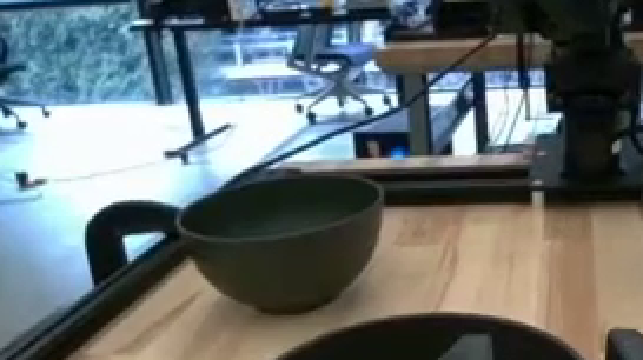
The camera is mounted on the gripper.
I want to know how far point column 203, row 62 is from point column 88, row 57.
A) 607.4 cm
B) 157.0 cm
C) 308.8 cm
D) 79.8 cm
D) 79.8 cm

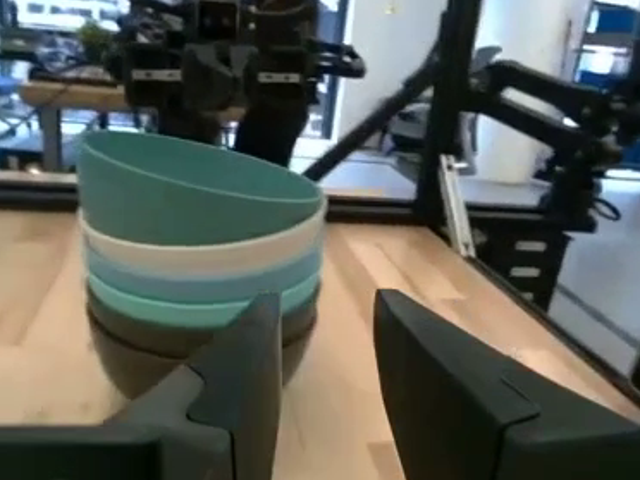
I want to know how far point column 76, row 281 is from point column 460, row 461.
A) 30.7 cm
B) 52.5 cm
B) 52.5 cm

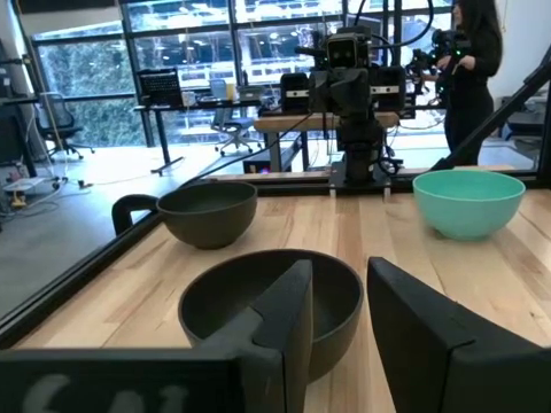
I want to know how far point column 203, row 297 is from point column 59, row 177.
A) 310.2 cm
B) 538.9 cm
B) 538.9 cm

